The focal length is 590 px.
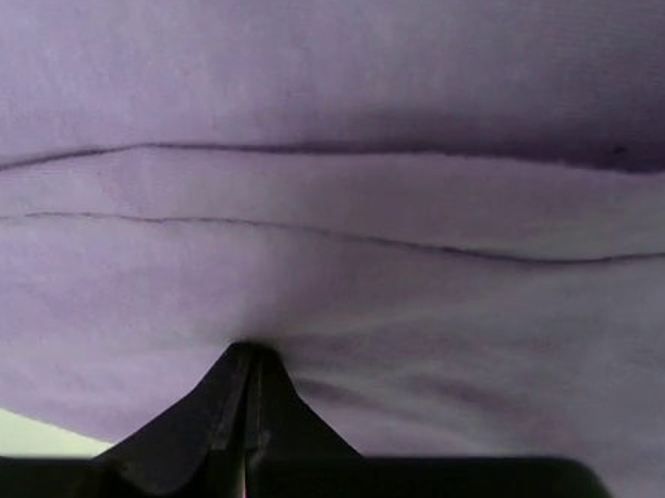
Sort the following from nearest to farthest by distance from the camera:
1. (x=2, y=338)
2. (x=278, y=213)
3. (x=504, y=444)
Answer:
(x=278, y=213) → (x=504, y=444) → (x=2, y=338)

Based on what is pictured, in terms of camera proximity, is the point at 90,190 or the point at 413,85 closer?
the point at 413,85

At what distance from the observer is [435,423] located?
0.143 meters

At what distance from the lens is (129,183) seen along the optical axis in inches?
4.30

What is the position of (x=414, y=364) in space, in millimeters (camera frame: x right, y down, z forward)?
(18, 25, 127)

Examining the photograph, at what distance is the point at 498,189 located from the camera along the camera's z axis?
9.2 centimetres

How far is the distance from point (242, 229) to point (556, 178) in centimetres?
5.6

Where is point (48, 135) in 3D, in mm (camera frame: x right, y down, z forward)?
(-55, -22, 110)

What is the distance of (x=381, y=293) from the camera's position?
0.114 meters

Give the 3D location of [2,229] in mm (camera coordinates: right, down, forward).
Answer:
(-77, -5, 130)

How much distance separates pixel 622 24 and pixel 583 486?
0.060 m

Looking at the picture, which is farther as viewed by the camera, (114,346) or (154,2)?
(114,346)

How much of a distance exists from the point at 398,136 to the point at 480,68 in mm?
15

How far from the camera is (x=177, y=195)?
108 millimetres

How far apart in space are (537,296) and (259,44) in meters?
0.063

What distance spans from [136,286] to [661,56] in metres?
0.106

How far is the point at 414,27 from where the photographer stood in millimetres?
80

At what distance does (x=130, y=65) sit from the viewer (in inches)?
3.70

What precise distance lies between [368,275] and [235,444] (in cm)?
4.0

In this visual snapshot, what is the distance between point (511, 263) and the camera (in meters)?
0.105

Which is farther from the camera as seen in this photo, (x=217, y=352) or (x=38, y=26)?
(x=217, y=352)

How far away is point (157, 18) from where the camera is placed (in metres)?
0.087

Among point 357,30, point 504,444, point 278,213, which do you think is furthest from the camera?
point 504,444
